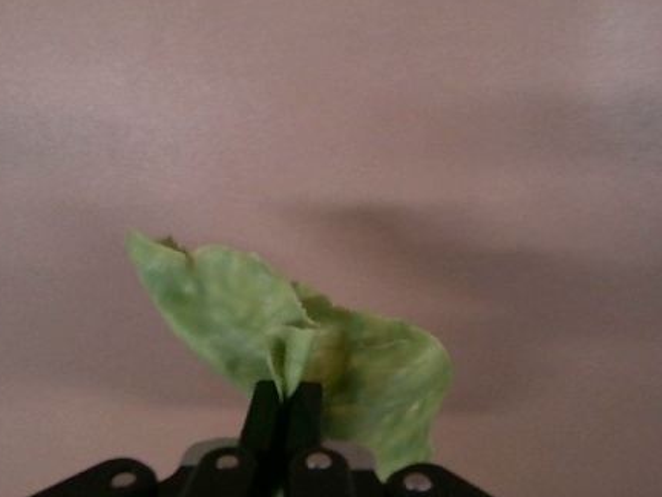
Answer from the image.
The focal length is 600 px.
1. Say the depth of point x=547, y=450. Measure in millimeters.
Estimated at 314mm.
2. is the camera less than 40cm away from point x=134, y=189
yes
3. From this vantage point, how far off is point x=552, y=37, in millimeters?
Close to 269mm.
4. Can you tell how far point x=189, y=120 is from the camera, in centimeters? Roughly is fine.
I'd estimate 29cm.
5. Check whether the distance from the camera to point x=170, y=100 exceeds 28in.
no
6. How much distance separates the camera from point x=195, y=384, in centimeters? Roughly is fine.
About 32cm.
